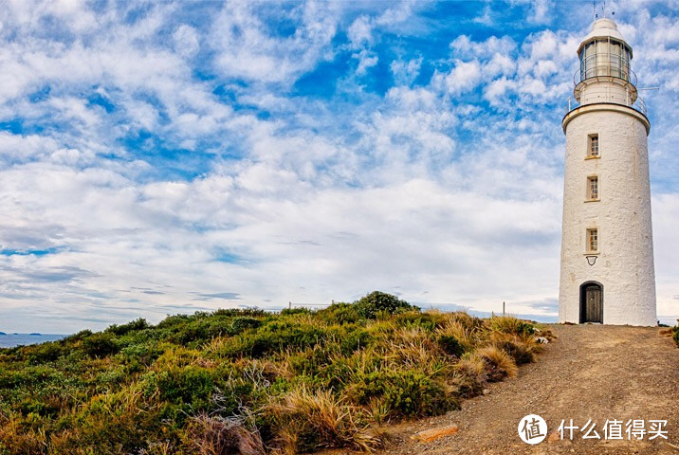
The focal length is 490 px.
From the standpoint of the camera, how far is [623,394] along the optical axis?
772cm

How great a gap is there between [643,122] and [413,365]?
61.8 feet

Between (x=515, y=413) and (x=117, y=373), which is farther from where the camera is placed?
(x=117, y=373)

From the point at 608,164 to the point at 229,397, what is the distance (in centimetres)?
1894

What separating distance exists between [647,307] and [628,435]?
1574cm

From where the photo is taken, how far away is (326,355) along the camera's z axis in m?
9.38

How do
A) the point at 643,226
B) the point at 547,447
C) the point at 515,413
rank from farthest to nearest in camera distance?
the point at 643,226
the point at 515,413
the point at 547,447

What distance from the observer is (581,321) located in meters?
19.8

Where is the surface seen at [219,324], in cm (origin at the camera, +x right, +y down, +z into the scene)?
(-325, 263, 1320)

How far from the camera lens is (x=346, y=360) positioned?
880 centimetres

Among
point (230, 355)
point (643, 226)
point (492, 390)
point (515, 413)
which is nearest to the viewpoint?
point (515, 413)

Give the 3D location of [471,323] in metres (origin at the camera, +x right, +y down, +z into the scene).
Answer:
(3.28, 2.38, 12.08)

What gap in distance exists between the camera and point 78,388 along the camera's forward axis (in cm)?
902

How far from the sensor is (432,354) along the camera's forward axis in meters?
9.34

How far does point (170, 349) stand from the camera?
11.1 metres

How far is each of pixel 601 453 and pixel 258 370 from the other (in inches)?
216

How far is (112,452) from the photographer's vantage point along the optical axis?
6180 mm

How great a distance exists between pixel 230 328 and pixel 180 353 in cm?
235

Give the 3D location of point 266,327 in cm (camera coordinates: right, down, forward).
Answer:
(-180, 246, 1197)

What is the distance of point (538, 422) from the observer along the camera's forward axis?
265 inches

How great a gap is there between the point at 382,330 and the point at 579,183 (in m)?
14.2

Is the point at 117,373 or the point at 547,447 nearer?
the point at 547,447

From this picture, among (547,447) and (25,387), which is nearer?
(547,447)
